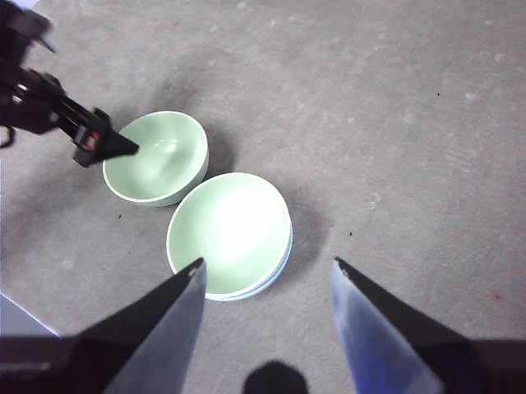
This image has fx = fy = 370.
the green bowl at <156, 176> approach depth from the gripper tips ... 0.37 m
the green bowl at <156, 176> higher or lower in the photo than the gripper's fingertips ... higher
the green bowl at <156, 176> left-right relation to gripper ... left
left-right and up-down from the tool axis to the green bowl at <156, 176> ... left by 0.15 m, down by 0.09 m
